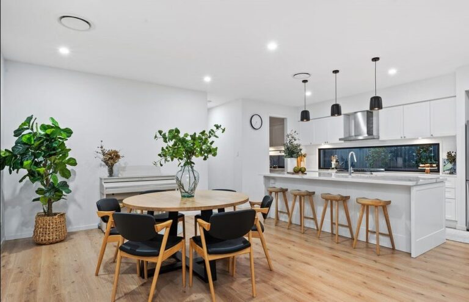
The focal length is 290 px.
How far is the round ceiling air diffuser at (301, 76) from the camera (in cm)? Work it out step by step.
Edges: (292, 76), (310, 76)
Actual size ≈ 33.6 cm
Size in the image = 310 - 292 = 18 px
Distance = focal length × actual size / size in the image = 290 × 33.6 / 18 = 541.3 cm
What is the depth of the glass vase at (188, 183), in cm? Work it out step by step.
Edges: (187, 165), (187, 197)
Actual size ≈ 35.5 cm
Size in the image = 197 - 165 = 32 px
Distance = focal length × actual size / size in the image = 290 × 35.5 / 32 = 321.7 cm
